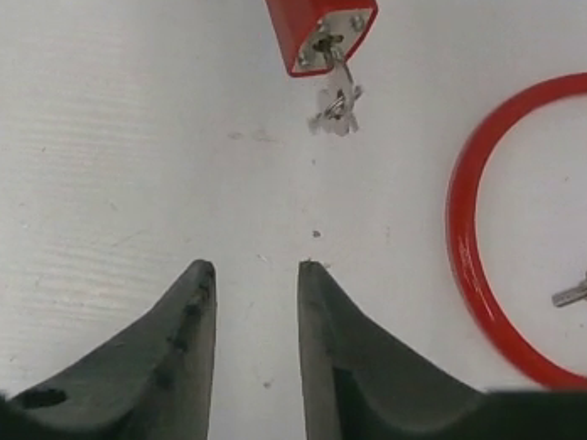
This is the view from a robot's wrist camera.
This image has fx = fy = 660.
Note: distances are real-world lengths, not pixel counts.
The vector from the spot at (113, 248) to the spot at (230, 349) has a length of 6.8 centimeters.
The estimated depth of the spot at (493, 2) from the camera is 36.7 centimeters.
The spot at (14, 120) lies at roughly 28.3 centimeters from the camera.
The spot at (439, 191) sits 33.4 centimeters from the camera.
